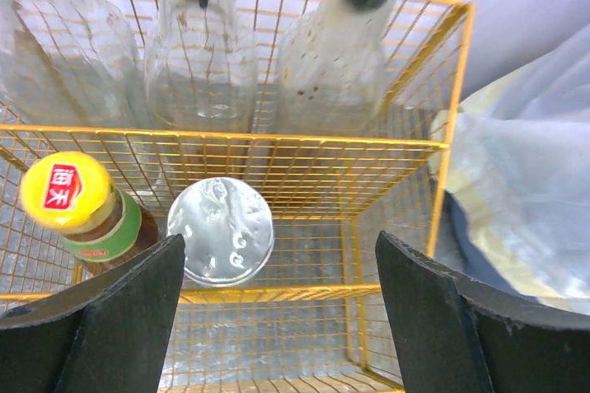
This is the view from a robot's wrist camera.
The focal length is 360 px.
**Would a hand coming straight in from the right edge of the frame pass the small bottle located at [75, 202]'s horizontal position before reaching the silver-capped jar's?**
no

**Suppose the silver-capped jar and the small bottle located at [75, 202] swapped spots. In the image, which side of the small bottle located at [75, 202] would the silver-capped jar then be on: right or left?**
left

